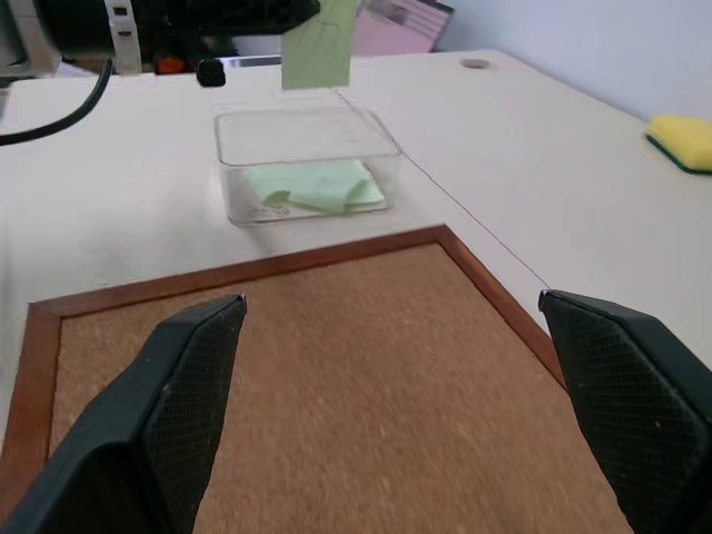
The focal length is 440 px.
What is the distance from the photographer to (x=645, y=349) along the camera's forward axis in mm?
68

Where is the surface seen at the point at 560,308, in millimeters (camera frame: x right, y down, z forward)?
(45, 9, 93)

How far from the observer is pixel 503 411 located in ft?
0.76

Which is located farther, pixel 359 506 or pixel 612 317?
pixel 359 506

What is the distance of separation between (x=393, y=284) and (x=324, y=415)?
111 millimetres

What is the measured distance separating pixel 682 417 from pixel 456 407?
0.18m

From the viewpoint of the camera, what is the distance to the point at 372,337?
0.26 metres

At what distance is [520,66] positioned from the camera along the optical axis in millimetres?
779

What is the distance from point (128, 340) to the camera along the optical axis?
0.26 m

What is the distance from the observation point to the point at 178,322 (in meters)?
0.08

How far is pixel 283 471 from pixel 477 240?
249 mm

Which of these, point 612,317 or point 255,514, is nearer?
point 612,317

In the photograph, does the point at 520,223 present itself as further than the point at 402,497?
Yes

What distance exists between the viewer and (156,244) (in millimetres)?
340

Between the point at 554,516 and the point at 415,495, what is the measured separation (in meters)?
0.06

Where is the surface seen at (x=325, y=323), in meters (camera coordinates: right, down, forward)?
(-0.015, 0.034, 0.269)

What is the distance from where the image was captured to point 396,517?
187 mm

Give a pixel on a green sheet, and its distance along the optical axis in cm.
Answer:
[317,184], 38.9 cm
